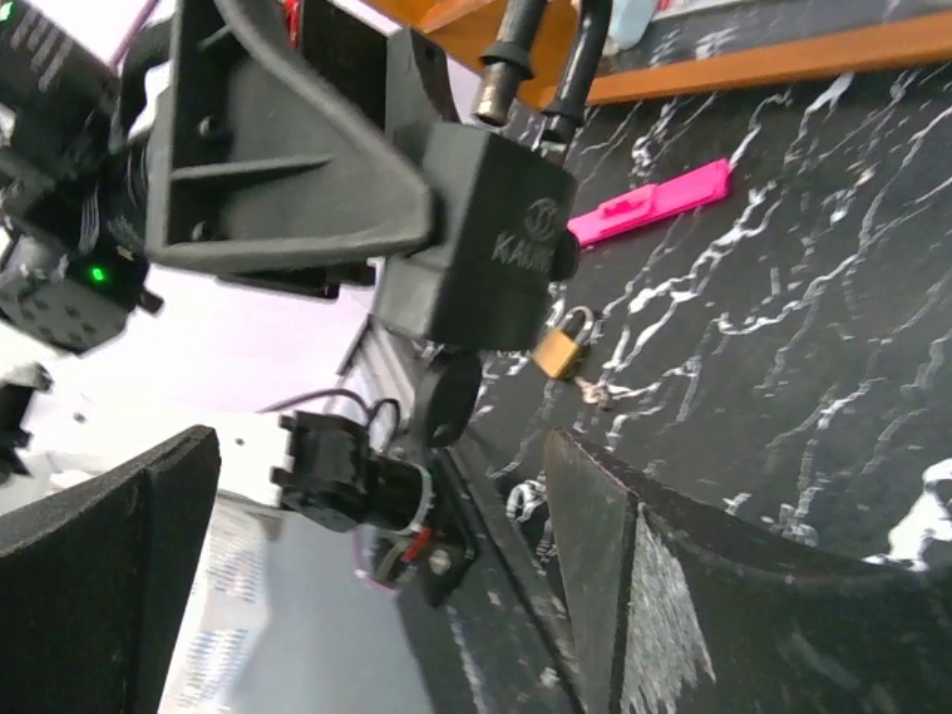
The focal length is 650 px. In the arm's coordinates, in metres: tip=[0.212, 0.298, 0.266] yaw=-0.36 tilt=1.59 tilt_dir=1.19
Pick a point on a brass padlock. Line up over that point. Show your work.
Brass padlock: at (558, 353)
Where the gripper would land: (931, 629)
Gap right in the image ~ -0.136 m
Gap up in the image ~ 0.242 m
Image right, in the arm's axes = (cos(yaw), sin(yaw)) = (cos(-0.36), sin(-0.36)) = (0.936, -0.352)
Image up, in the arm's axes = (-sin(yaw), cos(yaw)) = (0.352, 0.936)
Move = gap right * image right + gap up * image up = -0.136 * (0.936, -0.352) + 0.242 * (0.352, 0.936) = (-0.042, 0.274) m
Goal = tip + move = (0.212, 0.298) + (-0.042, 0.274) = (0.170, 0.572) m
Distance to move = sqrt((-0.042)**2 + 0.274**2) = 0.277 m
Lined up before the move (within 0.02 m)? 0.277 >= 0.02, so no
